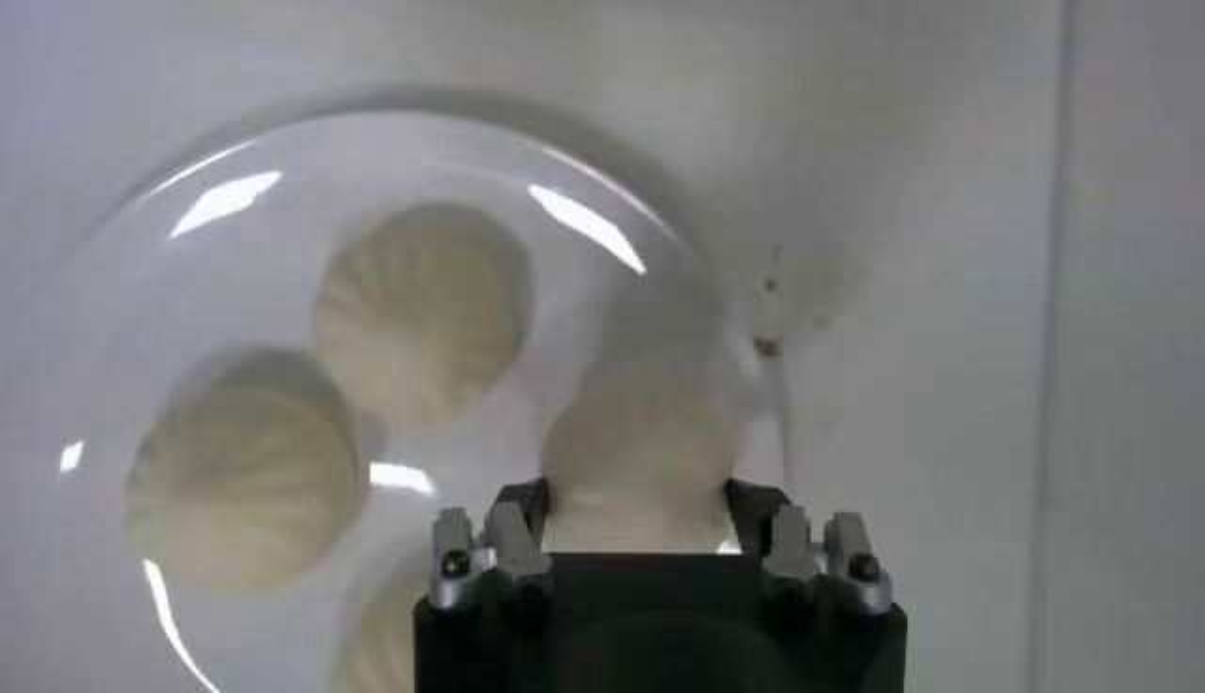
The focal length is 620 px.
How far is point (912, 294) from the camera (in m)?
0.336
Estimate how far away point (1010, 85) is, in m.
0.345
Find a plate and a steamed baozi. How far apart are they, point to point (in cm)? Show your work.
Plate: at (142, 245), depth ≈ 25.4 cm
Steamed baozi: at (420, 313), depth ≈ 27.6 cm
Offset in the image plane ≈ 11.3 cm
Depth offset = 27.6 - 25.4 = 2.2 cm
Distance = √(offset in the image plane² + depth offset²) = √(11.3² + 2.2²) = 11.5 cm
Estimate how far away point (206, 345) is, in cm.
26.9
